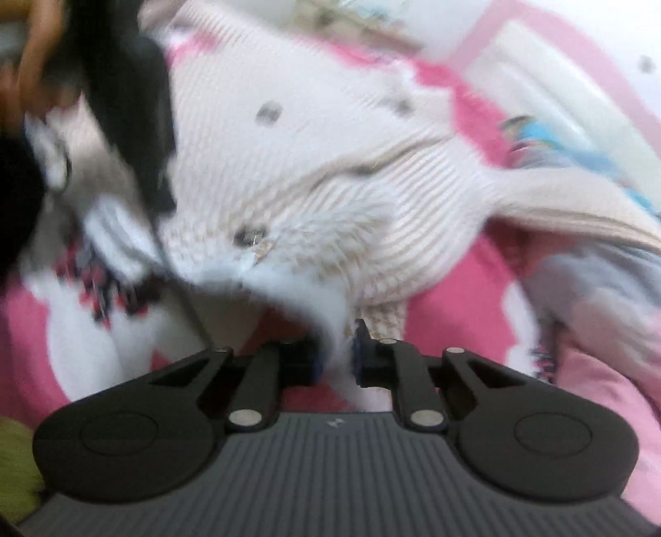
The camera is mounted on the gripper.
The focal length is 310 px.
Question: How far off is the surface at (272, 377) from the surface at (397, 493)? Round it. Spell it out.
Answer: five centimetres

Question: depth check: the surface at (236, 370) vs the surface at (397, 493), which is farther
Answer: the surface at (236, 370)

Question: I'd like the distance from the camera to the surface at (479, 195). Round it. Spell it out.
Answer: thirty-five centimetres

Question: Which has the larger distance to the camera, the surface at (514, 497) or the surface at (532, 272)?
Answer: the surface at (532, 272)

Question: Let me know the depth of the surface at (226, 39). Round it. Spell it out.
Answer: thirty-eight centimetres

Question: Give me the direct distance from the surface at (236, 370) to the surface at (226, 39). Round it. Spell it out.
Answer: fifty-six centimetres

Question: Would you say the surface at (272, 377) lies more than 10 centimetres from where the camera is?
Answer: nope

